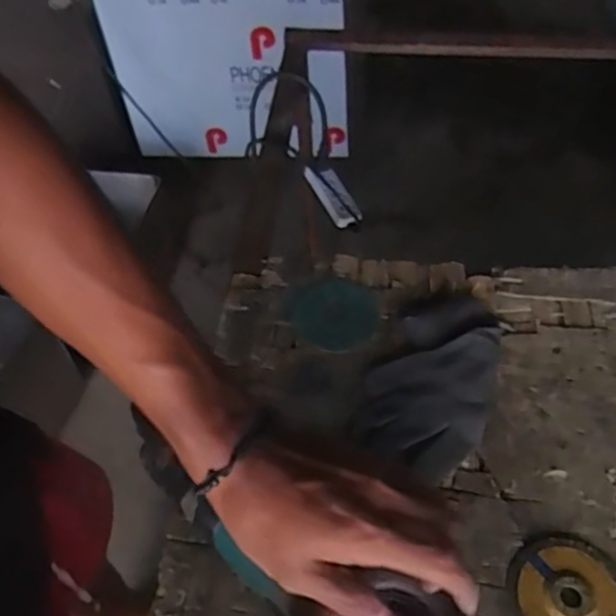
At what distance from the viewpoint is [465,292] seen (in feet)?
2.19

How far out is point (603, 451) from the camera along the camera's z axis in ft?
1.83

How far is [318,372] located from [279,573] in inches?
11.44

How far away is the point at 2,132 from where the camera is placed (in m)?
0.34

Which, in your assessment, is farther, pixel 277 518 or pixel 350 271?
pixel 350 271

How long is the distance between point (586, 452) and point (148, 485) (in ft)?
3.51

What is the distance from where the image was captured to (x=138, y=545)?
132.6cm

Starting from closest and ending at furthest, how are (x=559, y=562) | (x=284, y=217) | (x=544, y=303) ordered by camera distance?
(x=559, y=562) < (x=544, y=303) < (x=284, y=217)

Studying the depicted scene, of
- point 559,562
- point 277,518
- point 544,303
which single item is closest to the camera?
point 277,518

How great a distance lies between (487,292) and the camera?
67.9 centimetres

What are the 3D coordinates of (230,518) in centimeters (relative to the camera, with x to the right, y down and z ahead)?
(-4.2, 11.7, 36.3)

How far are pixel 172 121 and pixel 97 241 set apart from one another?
172.9cm

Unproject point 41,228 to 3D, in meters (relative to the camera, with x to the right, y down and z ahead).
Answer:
(-0.139, -0.042, 0.351)

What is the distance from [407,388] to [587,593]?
216mm

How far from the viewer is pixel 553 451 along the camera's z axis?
561 mm

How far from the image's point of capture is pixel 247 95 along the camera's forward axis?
1879 millimetres

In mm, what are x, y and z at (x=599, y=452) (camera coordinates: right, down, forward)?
(255, 126, 556)

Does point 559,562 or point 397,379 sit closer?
point 559,562

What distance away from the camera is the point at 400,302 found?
0.67m

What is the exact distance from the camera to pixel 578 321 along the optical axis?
0.65 metres

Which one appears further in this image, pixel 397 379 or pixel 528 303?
pixel 528 303

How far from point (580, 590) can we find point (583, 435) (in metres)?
0.14

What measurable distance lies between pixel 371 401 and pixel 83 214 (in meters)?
0.32
